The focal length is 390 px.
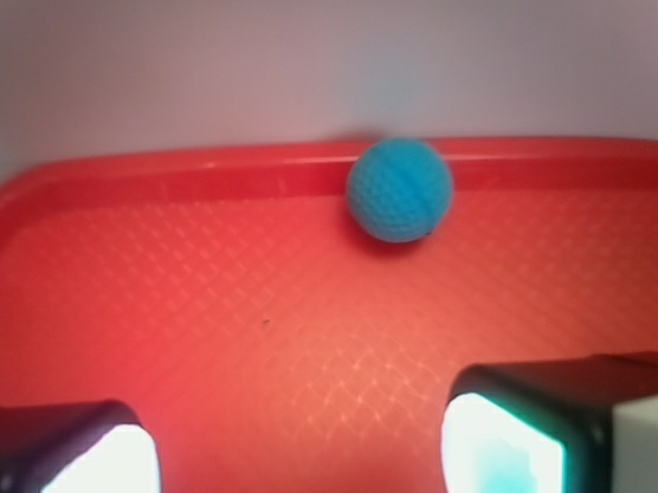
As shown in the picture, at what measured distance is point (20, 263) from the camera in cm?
17.3

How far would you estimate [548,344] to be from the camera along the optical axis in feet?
0.546

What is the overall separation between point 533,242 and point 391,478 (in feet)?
0.412

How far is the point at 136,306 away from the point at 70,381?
4.1 cm

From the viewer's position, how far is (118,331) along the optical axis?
0.526 ft

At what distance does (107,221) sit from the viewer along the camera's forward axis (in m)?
0.184

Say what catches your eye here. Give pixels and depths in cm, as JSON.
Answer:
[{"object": "blue ball", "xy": [400, 189], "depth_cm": 16.2}]

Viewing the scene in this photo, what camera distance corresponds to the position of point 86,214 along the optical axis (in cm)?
18.4

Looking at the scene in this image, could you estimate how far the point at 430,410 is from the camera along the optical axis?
0.498 feet

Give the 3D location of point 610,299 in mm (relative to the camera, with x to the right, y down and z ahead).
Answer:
(130, 24, 178)

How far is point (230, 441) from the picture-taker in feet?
0.468

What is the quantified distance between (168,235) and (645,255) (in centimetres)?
23.4

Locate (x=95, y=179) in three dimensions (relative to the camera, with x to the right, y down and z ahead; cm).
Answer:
(-11.1, -3.3, 17.8)

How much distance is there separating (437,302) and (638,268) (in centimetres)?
10.4

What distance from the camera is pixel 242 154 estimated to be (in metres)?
0.185
